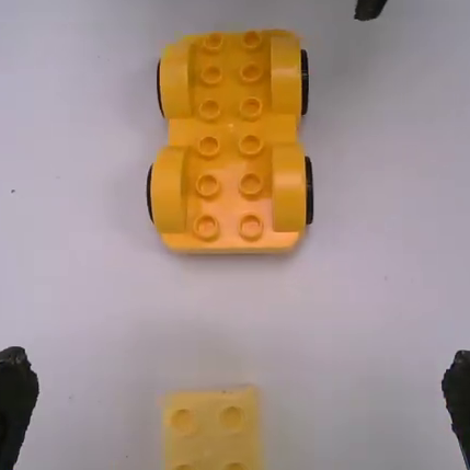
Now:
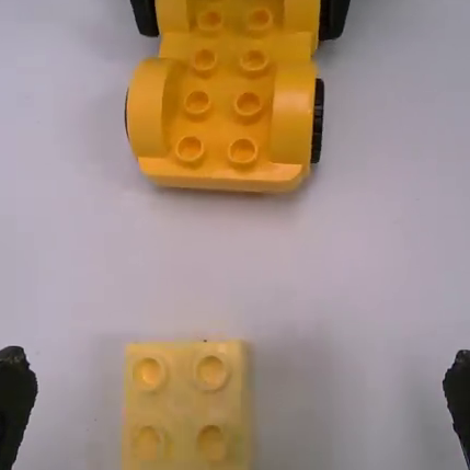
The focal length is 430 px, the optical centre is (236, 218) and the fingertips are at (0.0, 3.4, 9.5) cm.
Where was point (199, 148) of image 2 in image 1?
[214, 225]
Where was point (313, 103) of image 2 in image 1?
[305, 180]
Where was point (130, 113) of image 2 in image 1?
[154, 196]
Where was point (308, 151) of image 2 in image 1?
[303, 221]
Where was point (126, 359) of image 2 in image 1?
[163, 411]
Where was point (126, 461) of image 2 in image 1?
out of view
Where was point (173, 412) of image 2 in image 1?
[203, 453]
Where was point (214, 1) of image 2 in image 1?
[211, 91]
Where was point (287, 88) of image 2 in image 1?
[283, 168]
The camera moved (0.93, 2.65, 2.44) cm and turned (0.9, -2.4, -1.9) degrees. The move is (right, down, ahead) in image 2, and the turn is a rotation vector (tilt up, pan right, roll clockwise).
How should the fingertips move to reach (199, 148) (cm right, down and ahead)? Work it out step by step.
Match in image 1: (214, 225)
Lens distortion: small
With the camera's turn undone = (214, 225) rotated by (-0.9, 2.4, 1.9) degrees = (232, 231)
Disparity in y = 231 - 148 = 83 px
Pixels from centre = 231 - 218 = 13 px
Depth = (focal length * move down - pixels from centre * move ahead) / disparity = (430 * 2.65 - 13 * 2.44) / 83 = (1139.5 - 31.72) / 83 = 1107.78 / 83 = 13.3 cm
Right of the camera = (x - centre x) * depth / focal length = (199 - 236) * 13.3 / 430 = -1.1 cm
Down from the camera = (y - centre y) * depth / focal length = (148 - 218) * 13.3 / 430 = -2.2 cm
Offset = (right, down, depth) - fingertips = (-1.1, -2.2, 13.3) - (0.0, 3.4, 9.5) = (-1.1, -5.6, 3.8) cm
Between the fingers? no
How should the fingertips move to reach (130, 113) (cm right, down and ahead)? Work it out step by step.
Match in image 1: (154, 196)
Lens distortion: small
With the camera's turn undone = (154, 196) rotated by (-0.9, 2.4, 1.9) degrees = (173, 201)
Disparity in y = 201 - 113 = 88 px
Pixels from centre = 201 - 218 = -17 px
Depth = (focal length * move down - pixels from centre * move ahead) / disparity = (430 * 2.65 - (-17) * 2.44) / 88 = (1139.5 - (-41.48)) / 88 = 1180.98 / 88 = 13.4 cm
Right of the camera = (x - centre x) * depth / focal length = (130 - 236) * 13.4 / 430 = -3.3 cm
Down from the camera = (y - centre y) * depth / focal length = (113 - 218) * 13.4 / 430 = -3.3 cm
Offset = (right, down, depth) - fingertips = (-3.3, -3.3, 13.4) - (0.0, 3.4, 9.5) = (-3.3, -6.7, 3.9) cm
Between the fingers? no
